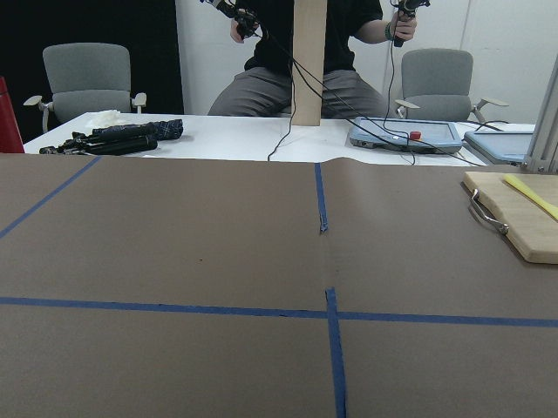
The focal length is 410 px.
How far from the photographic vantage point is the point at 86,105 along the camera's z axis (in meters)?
2.225

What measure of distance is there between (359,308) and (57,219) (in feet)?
1.350

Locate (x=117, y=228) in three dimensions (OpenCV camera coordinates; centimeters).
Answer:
(-20.9, 2.2, 52.2)

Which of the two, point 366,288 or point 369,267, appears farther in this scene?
point 369,267

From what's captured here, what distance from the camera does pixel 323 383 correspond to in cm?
31.6

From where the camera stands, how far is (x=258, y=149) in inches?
43.89

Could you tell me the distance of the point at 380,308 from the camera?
0.394 meters

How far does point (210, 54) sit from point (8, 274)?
221.1 centimetres

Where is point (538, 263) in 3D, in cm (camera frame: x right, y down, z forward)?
(29.7, 6.0, 46.3)

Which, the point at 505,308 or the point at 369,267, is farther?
the point at 369,267

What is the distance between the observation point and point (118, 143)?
1.029 meters

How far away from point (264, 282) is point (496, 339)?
0.223 m

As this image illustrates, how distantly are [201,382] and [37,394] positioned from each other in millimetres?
123

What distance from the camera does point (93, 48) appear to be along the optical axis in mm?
2183

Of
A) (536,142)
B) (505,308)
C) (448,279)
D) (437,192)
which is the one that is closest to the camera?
(505,308)

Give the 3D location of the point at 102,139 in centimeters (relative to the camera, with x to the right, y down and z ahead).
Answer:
(-43.9, -17.7, 100.5)

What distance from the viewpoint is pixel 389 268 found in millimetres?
452

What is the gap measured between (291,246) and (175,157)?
652 millimetres

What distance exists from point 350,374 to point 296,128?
3.398ft

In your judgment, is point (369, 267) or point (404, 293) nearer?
point (404, 293)

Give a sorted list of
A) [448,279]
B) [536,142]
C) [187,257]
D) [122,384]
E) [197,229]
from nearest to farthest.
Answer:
[122,384], [448,279], [187,257], [197,229], [536,142]

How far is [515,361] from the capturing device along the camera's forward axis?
0.337 meters

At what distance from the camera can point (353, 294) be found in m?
0.412
